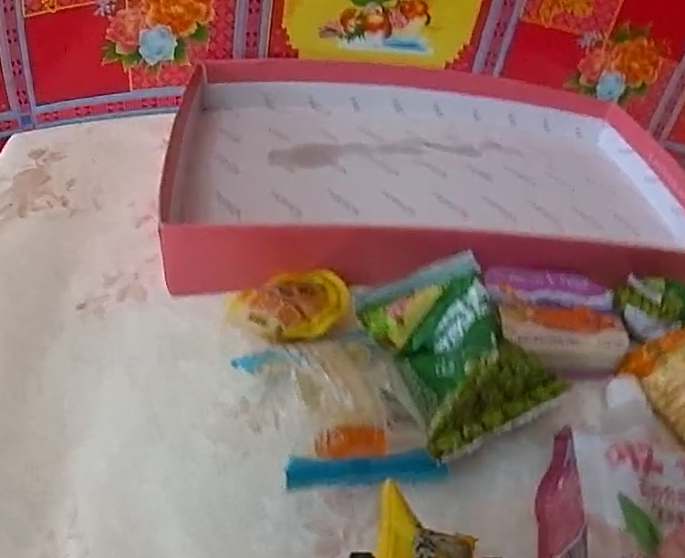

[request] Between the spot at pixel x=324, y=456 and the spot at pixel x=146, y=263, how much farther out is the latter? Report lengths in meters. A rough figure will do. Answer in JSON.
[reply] {"value_m": 0.08}
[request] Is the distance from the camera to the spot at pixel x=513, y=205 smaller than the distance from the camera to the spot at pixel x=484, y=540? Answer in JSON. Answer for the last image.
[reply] {"value": false}
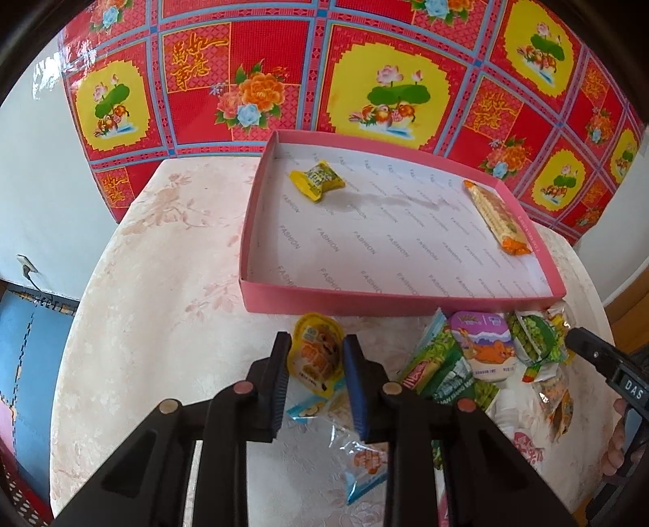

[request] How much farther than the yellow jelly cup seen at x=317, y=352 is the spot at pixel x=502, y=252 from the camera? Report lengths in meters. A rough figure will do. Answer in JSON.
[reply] {"value_m": 0.09}
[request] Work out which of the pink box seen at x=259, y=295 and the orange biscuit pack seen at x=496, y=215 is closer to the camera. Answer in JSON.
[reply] {"value": "pink box"}
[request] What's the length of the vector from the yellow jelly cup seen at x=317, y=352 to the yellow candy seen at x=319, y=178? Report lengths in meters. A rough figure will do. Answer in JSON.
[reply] {"value_m": 0.13}
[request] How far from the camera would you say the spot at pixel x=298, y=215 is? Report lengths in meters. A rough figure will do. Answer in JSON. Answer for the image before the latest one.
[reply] {"value_m": 0.26}
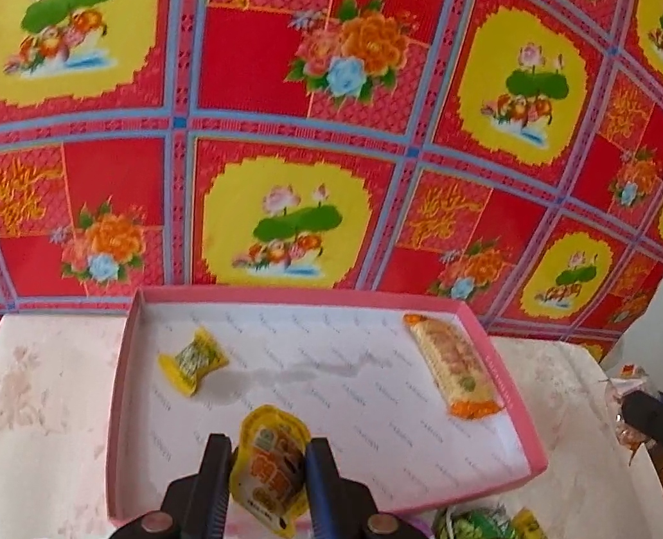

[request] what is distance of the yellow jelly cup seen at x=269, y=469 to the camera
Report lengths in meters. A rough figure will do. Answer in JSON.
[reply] {"value_m": 0.10}
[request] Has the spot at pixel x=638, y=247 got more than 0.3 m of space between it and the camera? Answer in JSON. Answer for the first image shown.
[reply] {"value": false}
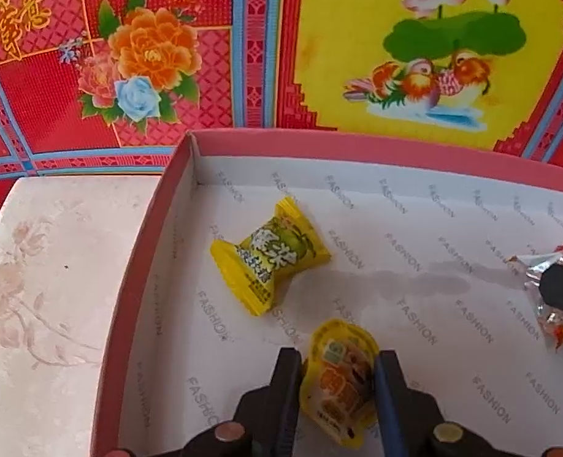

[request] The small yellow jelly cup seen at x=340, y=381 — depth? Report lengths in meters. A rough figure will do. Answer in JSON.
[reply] {"value_m": 0.10}
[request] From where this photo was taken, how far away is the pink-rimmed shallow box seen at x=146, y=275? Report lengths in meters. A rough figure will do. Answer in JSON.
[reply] {"value_m": 0.13}
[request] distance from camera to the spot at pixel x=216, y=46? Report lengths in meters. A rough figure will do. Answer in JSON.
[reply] {"value_m": 0.14}
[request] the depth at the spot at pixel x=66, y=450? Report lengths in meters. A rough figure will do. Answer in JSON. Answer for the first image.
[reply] {"value_m": 0.16}
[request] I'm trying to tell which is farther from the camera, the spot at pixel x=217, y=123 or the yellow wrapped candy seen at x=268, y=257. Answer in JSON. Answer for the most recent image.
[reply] {"value": "spot at pixel x=217, y=123"}
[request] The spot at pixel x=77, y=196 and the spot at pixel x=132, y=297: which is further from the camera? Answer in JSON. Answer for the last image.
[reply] {"value": "spot at pixel x=77, y=196"}
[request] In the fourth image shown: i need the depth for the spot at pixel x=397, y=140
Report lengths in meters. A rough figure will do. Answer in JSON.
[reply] {"value_m": 0.17}
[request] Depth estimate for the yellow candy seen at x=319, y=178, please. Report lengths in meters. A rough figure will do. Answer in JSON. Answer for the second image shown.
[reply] {"value_m": 0.18}
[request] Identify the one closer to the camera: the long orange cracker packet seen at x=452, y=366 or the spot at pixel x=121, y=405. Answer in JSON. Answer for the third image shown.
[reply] {"value": "spot at pixel x=121, y=405"}
